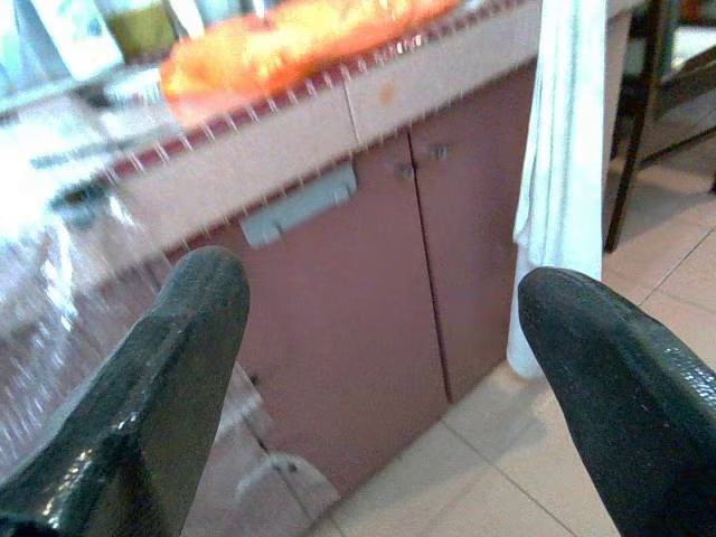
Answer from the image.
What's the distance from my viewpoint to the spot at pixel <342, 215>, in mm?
~539 millimetres
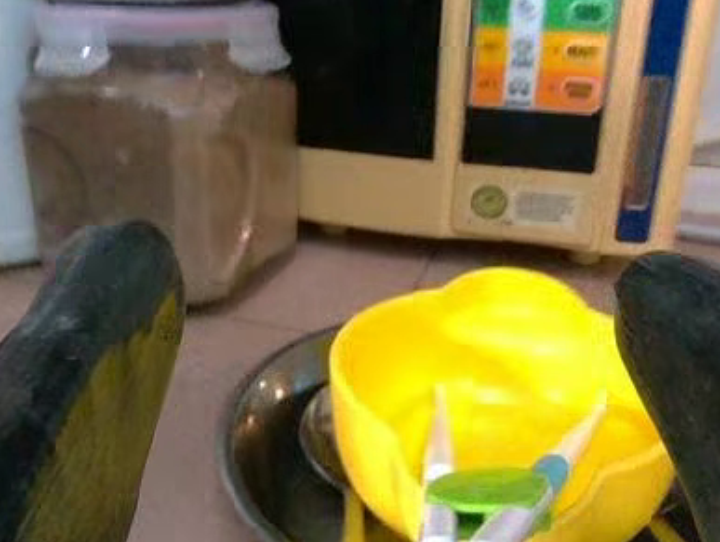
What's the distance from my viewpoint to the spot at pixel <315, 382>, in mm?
~281 millimetres
